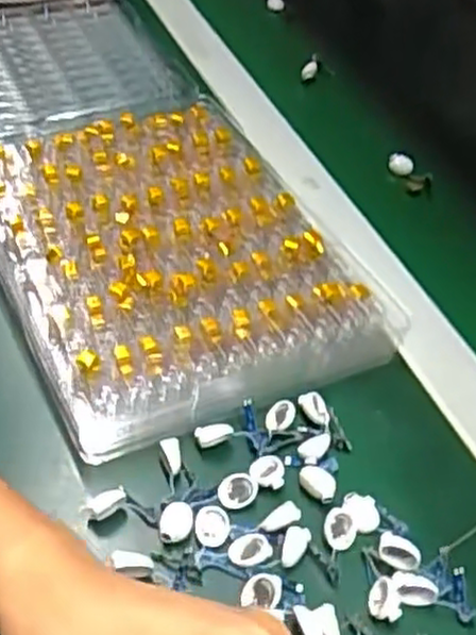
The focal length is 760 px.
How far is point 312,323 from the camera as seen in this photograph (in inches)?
16.71

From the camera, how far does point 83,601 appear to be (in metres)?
0.25

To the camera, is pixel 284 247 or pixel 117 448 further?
pixel 284 247

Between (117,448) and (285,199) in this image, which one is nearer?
(117,448)

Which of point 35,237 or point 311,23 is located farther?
point 311,23

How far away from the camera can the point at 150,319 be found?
16.23 inches

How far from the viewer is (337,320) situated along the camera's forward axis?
0.43 m

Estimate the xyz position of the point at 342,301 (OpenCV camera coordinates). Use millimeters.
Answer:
(58, -8, 437)

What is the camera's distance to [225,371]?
40.0cm

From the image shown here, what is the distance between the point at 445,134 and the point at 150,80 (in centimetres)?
84.3

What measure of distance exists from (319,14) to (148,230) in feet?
1.89

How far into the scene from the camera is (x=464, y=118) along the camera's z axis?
4.418 feet

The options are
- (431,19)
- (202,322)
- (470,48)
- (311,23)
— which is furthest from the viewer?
(470,48)

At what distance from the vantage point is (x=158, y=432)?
1.251 feet

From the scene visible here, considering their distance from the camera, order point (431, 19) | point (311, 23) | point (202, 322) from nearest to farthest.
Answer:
point (202, 322)
point (311, 23)
point (431, 19)

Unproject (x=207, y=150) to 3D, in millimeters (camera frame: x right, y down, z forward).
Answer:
(-21, -113, 525)

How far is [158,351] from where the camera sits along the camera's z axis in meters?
0.40

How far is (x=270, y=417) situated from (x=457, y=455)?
0.10 meters

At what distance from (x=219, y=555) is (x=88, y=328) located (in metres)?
0.14

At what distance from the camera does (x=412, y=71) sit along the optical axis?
3.920 feet

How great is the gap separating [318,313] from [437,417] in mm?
88

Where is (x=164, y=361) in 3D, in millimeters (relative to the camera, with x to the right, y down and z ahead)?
(-39, 23, 395)

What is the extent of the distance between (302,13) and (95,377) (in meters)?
0.61
